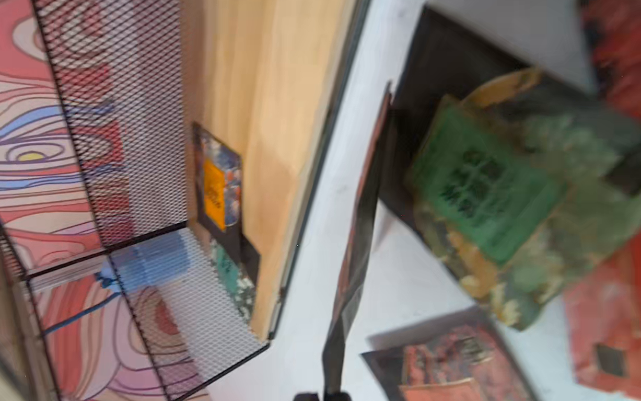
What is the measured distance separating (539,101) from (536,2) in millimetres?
27

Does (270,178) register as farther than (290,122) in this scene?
Yes

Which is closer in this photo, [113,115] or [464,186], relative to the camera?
[464,186]

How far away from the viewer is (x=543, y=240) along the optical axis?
112mm

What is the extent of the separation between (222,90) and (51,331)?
27.17 inches

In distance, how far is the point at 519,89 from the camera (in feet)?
0.362

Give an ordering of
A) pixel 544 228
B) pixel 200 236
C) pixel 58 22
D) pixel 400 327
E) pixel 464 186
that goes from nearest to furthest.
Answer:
pixel 544 228 → pixel 464 186 → pixel 400 327 → pixel 200 236 → pixel 58 22

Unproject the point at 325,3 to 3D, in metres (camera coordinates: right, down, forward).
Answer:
(0.002, -0.077, 0.151)

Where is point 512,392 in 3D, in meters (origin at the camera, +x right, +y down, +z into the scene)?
(0.079, 0.073, 0.138)

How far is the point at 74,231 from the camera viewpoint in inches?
28.51

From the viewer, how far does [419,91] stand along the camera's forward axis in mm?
140

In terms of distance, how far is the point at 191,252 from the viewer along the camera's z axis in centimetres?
47.5

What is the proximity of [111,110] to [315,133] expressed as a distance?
1.853 feet

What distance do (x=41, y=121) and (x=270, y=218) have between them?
52.9cm

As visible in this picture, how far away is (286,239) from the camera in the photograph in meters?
0.237

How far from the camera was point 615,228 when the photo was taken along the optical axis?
9.7cm

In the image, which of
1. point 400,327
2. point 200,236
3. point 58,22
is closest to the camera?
point 400,327

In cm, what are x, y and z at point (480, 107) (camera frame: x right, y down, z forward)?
(5.5, -3.0, 12.1)

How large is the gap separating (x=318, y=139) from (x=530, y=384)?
0.452ft

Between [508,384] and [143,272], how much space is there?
435mm

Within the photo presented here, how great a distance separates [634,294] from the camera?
0.098 meters

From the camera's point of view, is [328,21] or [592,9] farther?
[328,21]

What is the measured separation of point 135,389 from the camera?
0.657 m
